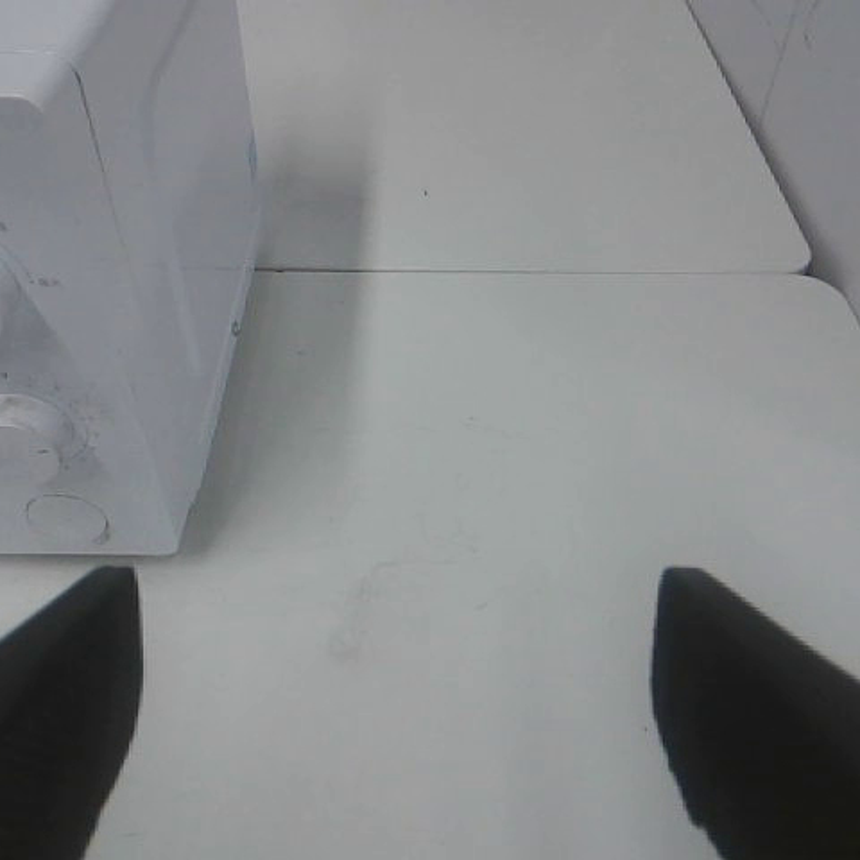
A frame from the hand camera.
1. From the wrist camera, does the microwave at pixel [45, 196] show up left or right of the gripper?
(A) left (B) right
(A) left
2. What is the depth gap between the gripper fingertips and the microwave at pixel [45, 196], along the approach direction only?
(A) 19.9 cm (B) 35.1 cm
(A) 19.9 cm
